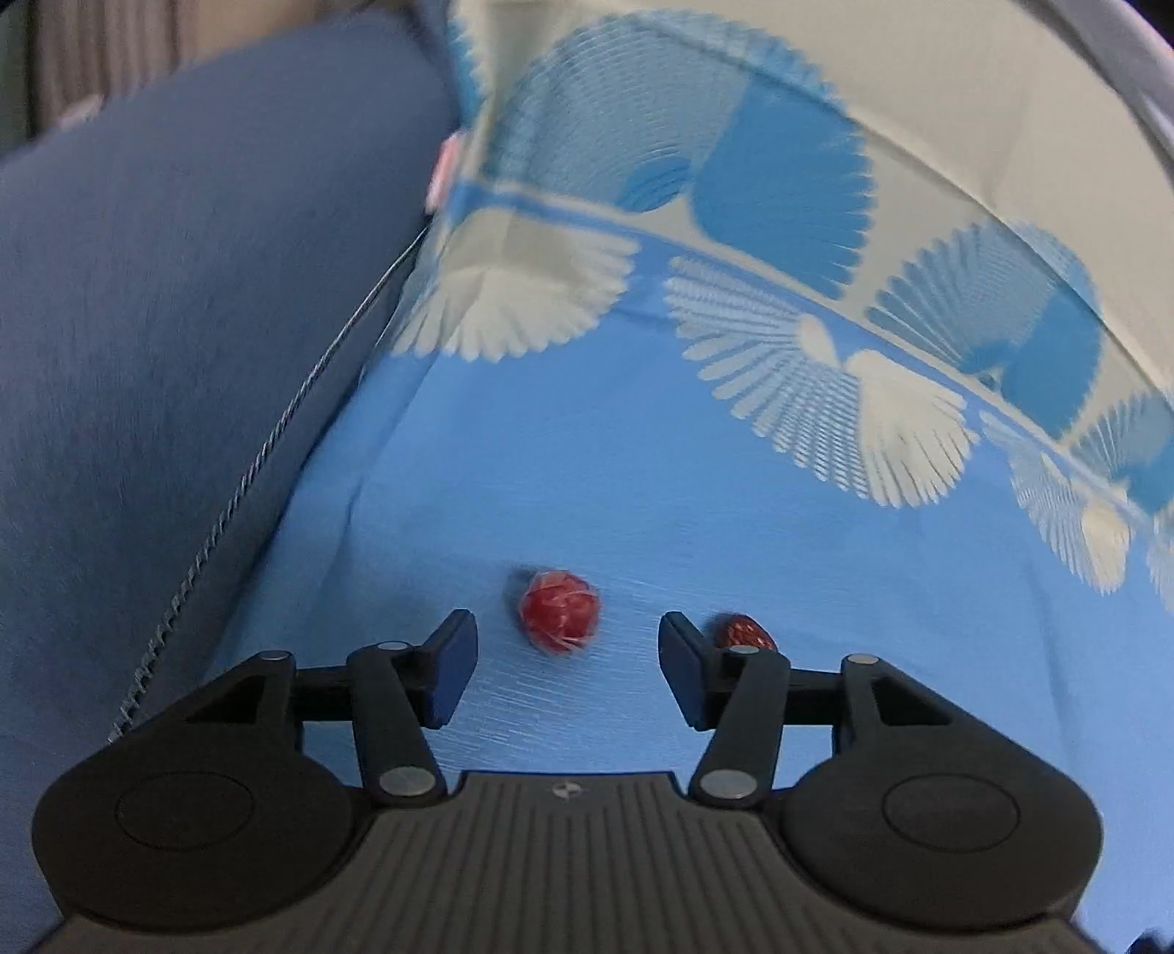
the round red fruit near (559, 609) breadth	32 millimeters
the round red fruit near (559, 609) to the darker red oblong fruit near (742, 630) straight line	83 millimeters
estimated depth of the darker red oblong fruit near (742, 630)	225 millimeters
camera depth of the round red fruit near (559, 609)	205 millimeters
